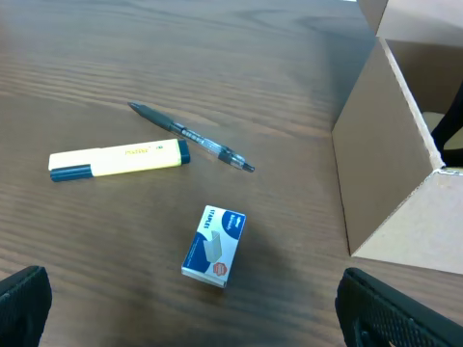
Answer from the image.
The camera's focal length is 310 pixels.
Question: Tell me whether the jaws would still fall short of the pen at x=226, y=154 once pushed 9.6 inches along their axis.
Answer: No.

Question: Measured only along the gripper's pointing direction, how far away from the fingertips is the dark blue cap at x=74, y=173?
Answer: ~6.3 inches.

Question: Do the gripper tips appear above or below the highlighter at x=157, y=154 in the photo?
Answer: Below.

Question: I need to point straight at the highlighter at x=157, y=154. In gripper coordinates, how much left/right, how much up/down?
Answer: Left: 1.1 inches and down: 1.2 inches.

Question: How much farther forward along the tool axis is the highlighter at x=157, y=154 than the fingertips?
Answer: ~6.9 inches.

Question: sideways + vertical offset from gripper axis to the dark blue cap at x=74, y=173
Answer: Left: 3.7 inches and down: 1.6 inches.

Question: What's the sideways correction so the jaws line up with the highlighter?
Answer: Left: 1.1 inches.

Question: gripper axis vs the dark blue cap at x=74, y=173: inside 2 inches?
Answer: No.

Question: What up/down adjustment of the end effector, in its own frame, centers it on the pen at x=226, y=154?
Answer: Down: 1.4 inches.

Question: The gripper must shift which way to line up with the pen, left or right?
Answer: Right.

